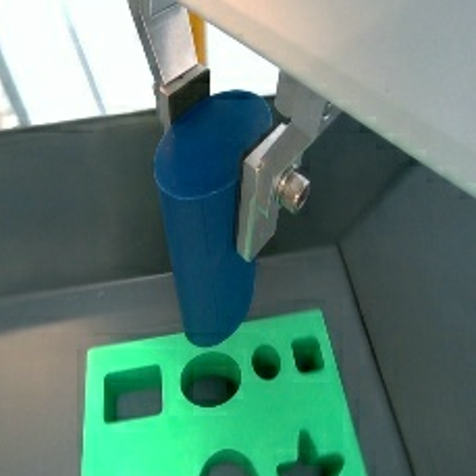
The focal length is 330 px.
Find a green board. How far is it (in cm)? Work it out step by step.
Pixel: (269, 402)
Endpoints: (84, 420), (350, 420)
Span in the image = 350 - 84 = 266 px
Real span ~ 23.0 cm
Distance = focal length * real span / span in the image = 330 * 23.0 / 266 = 28.5 cm
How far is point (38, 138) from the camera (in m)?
0.298
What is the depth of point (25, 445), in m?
0.320
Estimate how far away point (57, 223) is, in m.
0.347
